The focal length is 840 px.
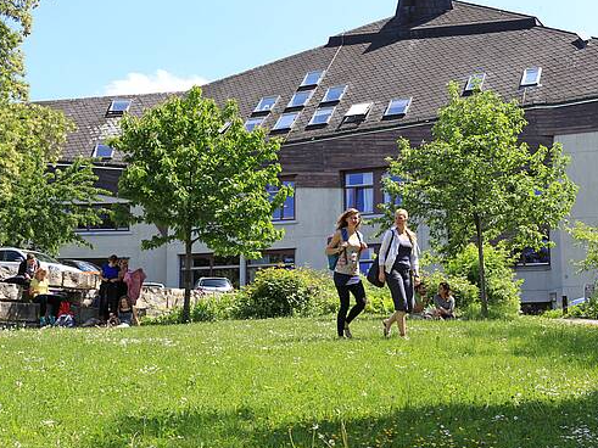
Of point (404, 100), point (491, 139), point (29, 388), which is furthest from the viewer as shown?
point (404, 100)

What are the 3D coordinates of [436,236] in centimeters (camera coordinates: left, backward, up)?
(-383, -2329, -36)

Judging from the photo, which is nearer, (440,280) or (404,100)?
(440,280)

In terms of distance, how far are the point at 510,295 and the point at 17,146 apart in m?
19.7

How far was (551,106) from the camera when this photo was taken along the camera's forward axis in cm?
3543

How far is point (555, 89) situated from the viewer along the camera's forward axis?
1453 inches

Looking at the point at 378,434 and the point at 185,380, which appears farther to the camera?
the point at 185,380

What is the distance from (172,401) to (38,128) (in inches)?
1127

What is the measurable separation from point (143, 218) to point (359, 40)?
27.2 metres

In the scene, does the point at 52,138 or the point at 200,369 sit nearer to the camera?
the point at 200,369

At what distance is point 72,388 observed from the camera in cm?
817

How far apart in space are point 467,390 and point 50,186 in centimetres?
2892

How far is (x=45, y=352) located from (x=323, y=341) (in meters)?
3.74

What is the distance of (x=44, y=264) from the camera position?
987 inches

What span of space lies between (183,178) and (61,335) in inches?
388

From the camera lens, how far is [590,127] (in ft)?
115

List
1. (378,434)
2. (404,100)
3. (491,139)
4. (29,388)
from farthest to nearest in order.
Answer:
(404,100) → (491,139) → (29,388) → (378,434)

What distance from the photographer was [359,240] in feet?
42.0

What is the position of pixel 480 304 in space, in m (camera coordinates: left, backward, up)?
(-5.03, -23.13, -2.25)

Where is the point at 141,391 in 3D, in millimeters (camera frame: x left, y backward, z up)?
(1471, -8083, -1574)

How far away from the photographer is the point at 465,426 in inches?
259

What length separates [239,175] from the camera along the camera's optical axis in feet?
80.4

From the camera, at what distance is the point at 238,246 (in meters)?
24.7
